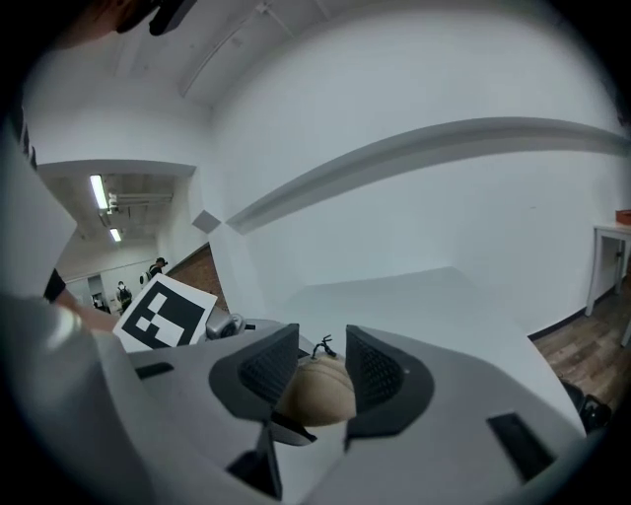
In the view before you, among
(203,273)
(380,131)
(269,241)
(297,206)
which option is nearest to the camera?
(380,131)

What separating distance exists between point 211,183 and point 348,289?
163.1 centimetres

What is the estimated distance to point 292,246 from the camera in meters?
1.179

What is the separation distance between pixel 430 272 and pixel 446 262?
0.405ft

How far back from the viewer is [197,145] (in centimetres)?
119.8

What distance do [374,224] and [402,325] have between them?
61.3cm

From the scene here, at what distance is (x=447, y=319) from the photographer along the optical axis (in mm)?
352

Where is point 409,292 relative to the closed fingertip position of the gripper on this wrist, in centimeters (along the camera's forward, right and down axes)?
(49.9, 44.2, 12.9)

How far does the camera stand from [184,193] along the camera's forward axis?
1.989 meters

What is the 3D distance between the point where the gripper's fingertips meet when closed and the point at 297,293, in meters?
1.016

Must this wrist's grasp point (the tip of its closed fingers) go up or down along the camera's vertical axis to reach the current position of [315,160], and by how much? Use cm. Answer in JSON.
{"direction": "up", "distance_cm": 61.6}

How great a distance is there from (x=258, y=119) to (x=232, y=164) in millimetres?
473

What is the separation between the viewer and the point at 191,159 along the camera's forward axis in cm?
116.0

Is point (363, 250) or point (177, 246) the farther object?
point (177, 246)

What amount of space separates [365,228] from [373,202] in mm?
164

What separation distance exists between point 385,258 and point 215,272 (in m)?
2.363

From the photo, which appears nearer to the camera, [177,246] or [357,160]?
[357,160]

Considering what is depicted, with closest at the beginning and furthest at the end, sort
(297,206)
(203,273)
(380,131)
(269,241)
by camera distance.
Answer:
(380,131)
(297,206)
(269,241)
(203,273)

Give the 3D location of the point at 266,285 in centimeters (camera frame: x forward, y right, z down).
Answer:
(142.1, -48.0, 32.4)

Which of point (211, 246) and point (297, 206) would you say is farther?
point (211, 246)

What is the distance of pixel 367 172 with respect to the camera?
2.695 ft

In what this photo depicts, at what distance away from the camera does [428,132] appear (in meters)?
0.551

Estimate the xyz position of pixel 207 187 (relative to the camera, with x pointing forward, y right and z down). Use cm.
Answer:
(124.3, -108.5, -65.8)

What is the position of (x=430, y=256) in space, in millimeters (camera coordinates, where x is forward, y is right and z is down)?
(742, 673, 23)

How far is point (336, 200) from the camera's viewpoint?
3.099ft

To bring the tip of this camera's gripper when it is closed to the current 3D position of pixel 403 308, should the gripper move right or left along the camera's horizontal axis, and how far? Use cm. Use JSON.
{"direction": "right", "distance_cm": 35.2}

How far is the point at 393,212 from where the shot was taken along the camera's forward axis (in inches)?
31.41
